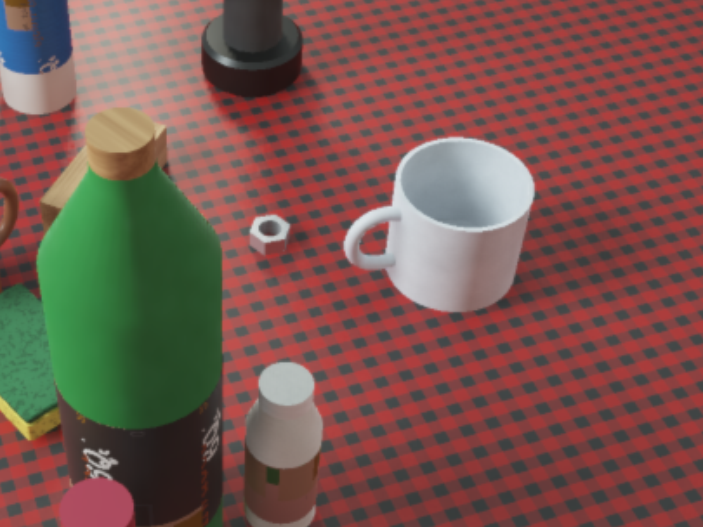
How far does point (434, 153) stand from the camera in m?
0.927

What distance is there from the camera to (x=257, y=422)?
72.2 cm

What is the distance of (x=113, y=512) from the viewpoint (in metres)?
0.519

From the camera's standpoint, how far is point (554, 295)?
93.7 centimetres

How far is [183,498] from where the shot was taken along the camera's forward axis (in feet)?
2.291

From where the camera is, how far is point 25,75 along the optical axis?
100.7cm
